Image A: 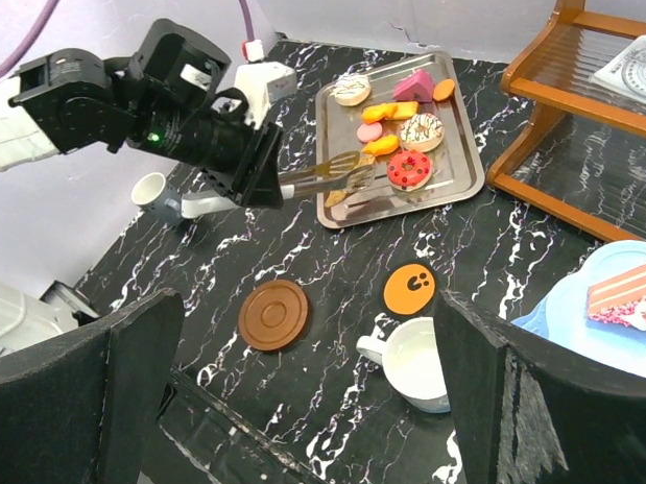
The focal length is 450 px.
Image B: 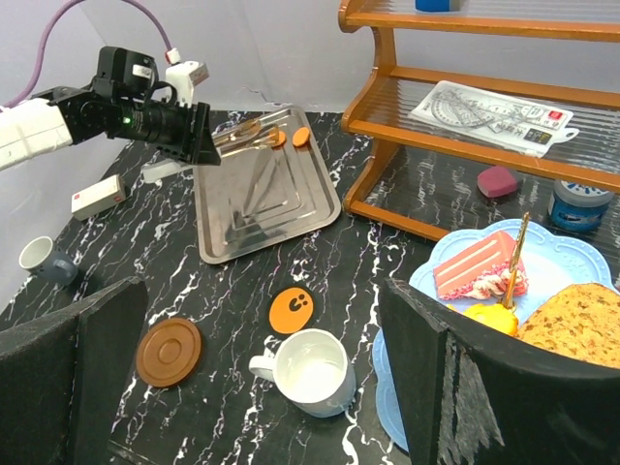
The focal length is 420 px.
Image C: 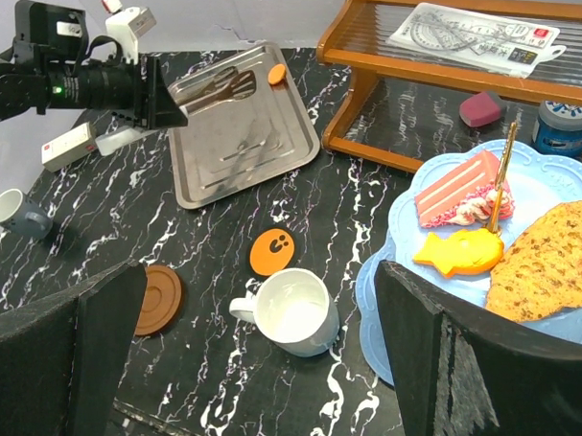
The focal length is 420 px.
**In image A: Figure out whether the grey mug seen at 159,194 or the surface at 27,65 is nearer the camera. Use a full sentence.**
In the comparison between the surface at 27,65 and the grey mug seen at 159,194, the closer to the camera is the surface at 27,65.

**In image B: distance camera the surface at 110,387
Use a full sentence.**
Seen from the camera, the surface at 110,387 lies at a depth of 115 mm.

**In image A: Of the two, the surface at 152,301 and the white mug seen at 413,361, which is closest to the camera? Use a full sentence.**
Of the white mug seen at 413,361 and the surface at 152,301, the one nearer the lens is the surface at 152,301.

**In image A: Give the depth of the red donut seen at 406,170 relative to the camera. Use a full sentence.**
The estimated depth of the red donut seen at 406,170 from the camera is 685 mm.

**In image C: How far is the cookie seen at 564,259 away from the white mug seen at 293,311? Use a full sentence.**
The distance of the cookie seen at 564,259 from the white mug seen at 293,311 is about 306 mm.

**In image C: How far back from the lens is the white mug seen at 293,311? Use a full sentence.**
The picture puts the white mug seen at 293,311 at a depth of 512 mm.

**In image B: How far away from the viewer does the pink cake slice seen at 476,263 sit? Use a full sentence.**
As far as I can tell, the pink cake slice seen at 476,263 is 352 mm from the camera.

